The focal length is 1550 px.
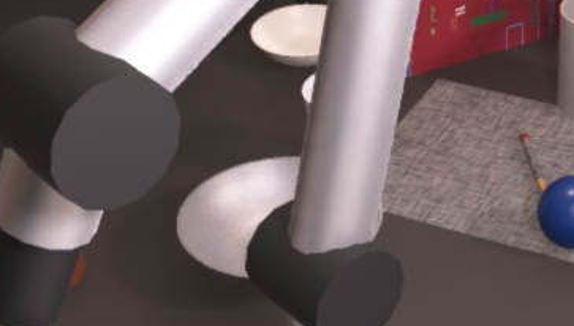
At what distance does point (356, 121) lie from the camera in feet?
3.338

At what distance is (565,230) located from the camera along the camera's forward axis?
1334mm

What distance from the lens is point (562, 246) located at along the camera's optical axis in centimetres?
135.2

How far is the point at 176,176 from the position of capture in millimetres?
1516

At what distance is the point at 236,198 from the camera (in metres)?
1.436

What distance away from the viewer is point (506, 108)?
1572mm

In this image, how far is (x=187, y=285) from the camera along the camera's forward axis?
1.373 metres

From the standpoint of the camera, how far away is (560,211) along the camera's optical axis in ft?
4.371

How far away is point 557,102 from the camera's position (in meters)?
1.576

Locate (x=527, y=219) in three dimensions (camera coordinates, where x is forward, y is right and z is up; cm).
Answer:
(141.4, 22.1, -5.2)
